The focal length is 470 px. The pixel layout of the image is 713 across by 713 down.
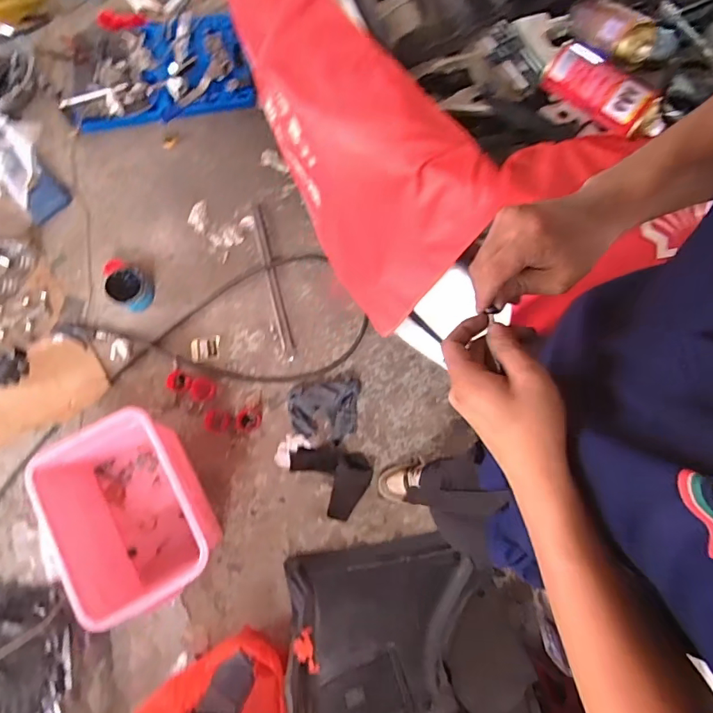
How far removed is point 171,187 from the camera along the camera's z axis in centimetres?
198.1

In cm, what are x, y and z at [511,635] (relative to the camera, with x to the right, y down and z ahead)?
(39.3, 70.6, 118.0)

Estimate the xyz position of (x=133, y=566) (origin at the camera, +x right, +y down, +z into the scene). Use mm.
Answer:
(-657, 618, 1372)

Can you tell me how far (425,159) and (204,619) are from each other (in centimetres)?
140.3

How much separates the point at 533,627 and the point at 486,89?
125.0 centimetres

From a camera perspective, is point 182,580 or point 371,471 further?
point 371,471

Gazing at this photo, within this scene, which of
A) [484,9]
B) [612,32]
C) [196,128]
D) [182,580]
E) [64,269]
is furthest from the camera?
[196,128]

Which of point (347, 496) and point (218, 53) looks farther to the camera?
point (218, 53)

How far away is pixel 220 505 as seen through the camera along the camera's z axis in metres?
1.462

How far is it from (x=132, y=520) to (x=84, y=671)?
41.0 centimetres

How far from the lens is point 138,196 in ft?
6.349

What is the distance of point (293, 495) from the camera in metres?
1.487

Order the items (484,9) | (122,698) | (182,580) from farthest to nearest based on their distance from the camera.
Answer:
(122,698)
(182,580)
(484,9)

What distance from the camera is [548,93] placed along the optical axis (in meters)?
0.765

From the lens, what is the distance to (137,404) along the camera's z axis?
1550 mm

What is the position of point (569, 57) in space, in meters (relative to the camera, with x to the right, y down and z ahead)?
(0.323, -0.451, 0.704)

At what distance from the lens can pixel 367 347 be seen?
5.318ft

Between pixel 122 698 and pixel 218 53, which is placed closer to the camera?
pixel 122 698

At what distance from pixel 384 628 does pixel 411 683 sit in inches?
5.39

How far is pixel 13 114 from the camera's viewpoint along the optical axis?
1744 mm

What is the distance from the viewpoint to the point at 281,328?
163.6 cm

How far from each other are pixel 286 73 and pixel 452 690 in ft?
4.490

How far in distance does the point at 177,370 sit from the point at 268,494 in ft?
1.689
